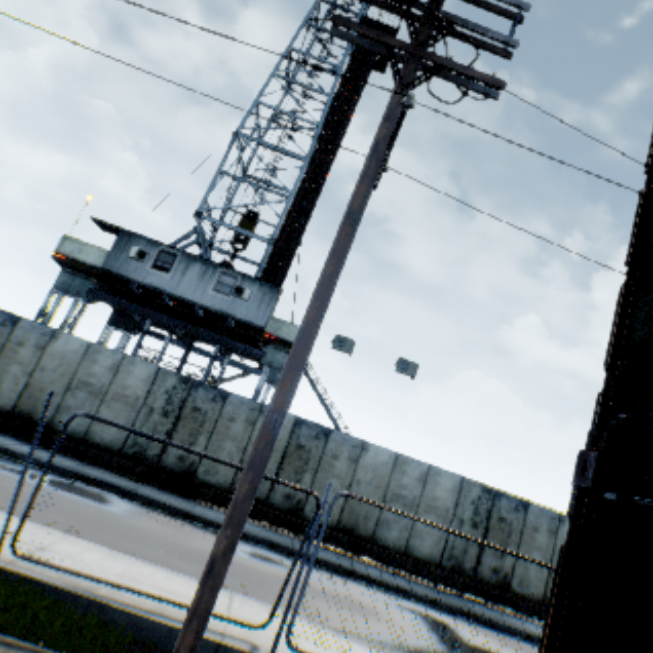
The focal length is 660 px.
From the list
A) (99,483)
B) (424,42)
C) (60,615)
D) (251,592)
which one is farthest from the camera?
(99,483)

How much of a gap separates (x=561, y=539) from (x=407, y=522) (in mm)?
5418

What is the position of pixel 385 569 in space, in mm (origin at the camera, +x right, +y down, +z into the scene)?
(2017, 7440, 22395)

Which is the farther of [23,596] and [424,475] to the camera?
[424,475]

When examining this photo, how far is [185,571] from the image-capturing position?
13803 mm

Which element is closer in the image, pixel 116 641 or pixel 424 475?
pixel 116 641

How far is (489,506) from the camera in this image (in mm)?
23507

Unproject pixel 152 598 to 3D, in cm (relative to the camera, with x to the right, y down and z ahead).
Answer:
(-224, 352, 998)

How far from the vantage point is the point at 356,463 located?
76.9 feet

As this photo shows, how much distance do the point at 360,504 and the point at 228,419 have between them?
17.0 feet

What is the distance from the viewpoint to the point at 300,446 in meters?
23.4

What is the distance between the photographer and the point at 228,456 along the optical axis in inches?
915

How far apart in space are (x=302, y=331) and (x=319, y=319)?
0.71 ft

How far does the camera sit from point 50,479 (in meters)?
18.7

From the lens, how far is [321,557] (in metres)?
20.2

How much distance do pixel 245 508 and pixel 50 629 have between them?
3016 millimetres

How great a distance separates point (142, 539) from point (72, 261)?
15.2 metres

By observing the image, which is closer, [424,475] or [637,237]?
[637,237]

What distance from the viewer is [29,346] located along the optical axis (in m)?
23.3

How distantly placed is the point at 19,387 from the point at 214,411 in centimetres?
621

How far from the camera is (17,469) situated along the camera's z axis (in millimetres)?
18539

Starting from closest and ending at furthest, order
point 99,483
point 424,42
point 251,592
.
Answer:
1. point 424,42
2. point 251,592
3. point 99,483

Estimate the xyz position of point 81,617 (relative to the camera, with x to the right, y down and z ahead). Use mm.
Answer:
(-2913, 3423, 9242)
